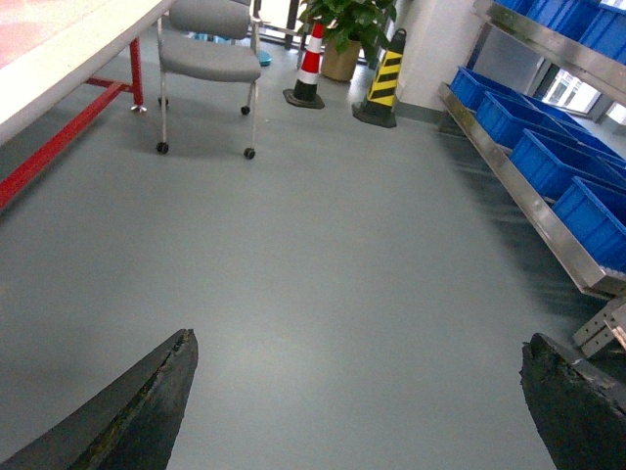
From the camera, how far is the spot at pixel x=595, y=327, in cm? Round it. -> Around 154cm.
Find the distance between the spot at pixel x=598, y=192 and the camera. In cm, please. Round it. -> It's roughly 170cm from the lens.
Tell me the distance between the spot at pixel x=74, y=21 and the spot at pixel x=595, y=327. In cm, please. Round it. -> roughly 191cm
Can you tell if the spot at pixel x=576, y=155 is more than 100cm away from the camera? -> Yes
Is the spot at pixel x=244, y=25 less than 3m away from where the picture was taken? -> Yes
